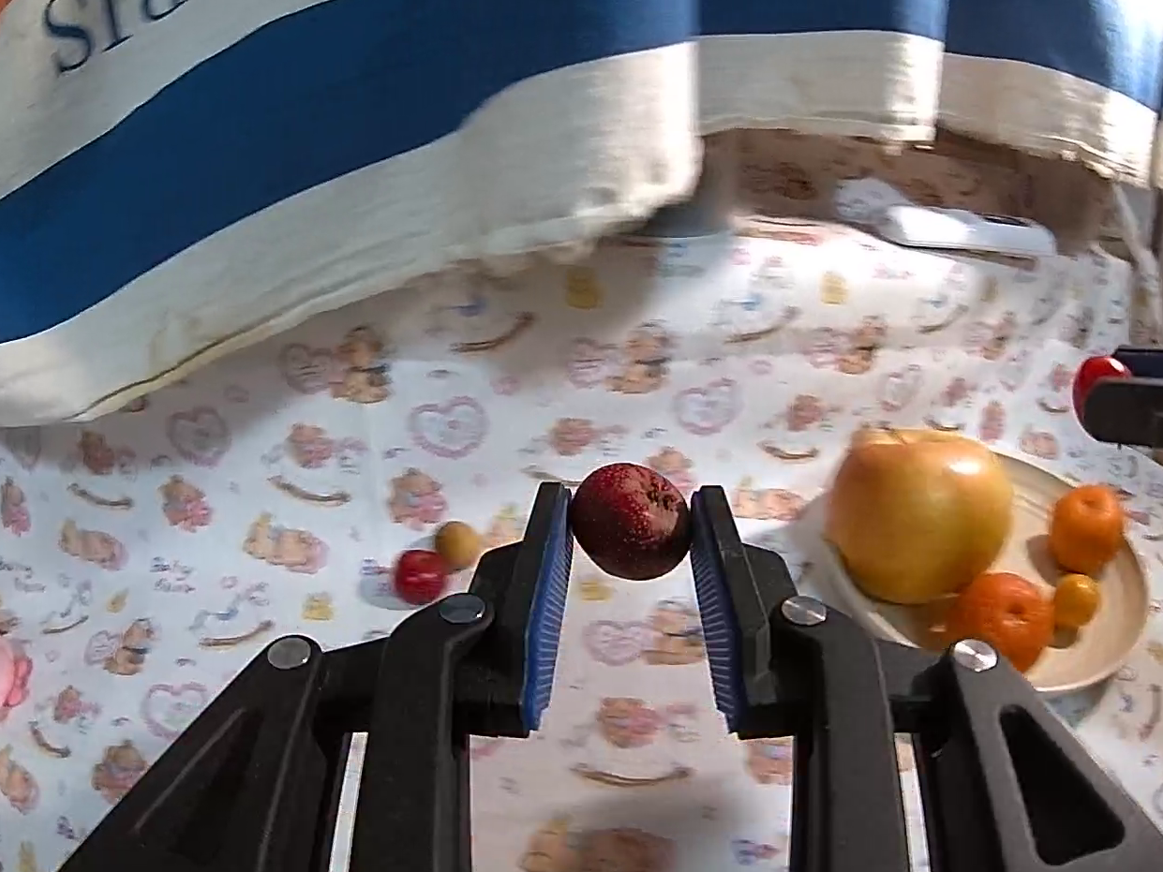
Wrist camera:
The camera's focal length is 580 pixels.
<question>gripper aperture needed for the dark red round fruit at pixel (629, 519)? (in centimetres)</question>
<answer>It's about 2.6 centimetres across.</answer>
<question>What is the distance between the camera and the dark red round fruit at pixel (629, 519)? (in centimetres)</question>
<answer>11.1 centimetres, roughly.</answer>
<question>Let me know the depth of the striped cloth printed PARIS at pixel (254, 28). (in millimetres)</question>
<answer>Approximately 147 millimetres.</answer>
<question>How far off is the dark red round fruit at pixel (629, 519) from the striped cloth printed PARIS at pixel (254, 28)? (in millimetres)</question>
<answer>~199 millimetres</answer>
